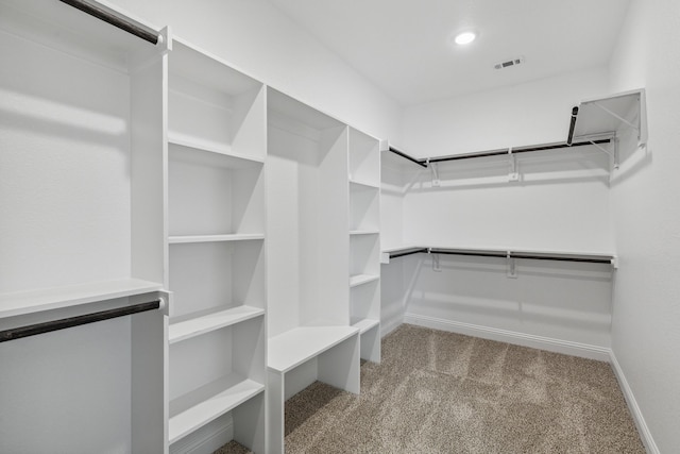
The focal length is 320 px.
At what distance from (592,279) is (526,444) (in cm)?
185

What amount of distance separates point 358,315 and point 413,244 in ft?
4.08

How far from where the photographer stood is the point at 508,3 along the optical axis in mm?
2082

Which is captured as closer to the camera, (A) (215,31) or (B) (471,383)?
(A) (215,31)

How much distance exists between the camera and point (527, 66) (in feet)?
9.44

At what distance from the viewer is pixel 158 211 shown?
48.3 inches

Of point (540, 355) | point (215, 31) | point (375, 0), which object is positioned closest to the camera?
point (215, 31)

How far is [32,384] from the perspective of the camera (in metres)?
1.11

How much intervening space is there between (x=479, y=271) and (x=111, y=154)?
3.31 metres

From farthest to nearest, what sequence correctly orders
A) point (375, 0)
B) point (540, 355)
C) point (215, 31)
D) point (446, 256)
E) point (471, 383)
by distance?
point (446, 256), point (540, 355), point (471, 383), point (375, 0), point (215, 31)

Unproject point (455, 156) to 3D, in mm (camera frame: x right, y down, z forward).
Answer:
(1165, -709, 3256)

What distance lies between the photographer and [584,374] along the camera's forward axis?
2.60 metres

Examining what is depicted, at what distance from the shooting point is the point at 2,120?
106 centimetres

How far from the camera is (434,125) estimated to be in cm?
366

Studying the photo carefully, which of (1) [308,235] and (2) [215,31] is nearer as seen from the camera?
(2) [215,31]

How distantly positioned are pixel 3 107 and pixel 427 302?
11.8ft

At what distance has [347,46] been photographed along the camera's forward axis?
2.58 metres

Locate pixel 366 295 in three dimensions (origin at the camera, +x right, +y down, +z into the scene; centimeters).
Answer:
(23, 59, 281)

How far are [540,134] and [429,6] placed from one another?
69.6 inches

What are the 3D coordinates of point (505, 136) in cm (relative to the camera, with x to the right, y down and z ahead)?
(169, -92, 329)

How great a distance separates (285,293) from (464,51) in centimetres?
241

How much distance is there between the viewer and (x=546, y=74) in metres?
3.03

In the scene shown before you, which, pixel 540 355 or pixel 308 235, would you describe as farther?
pixel 540 355
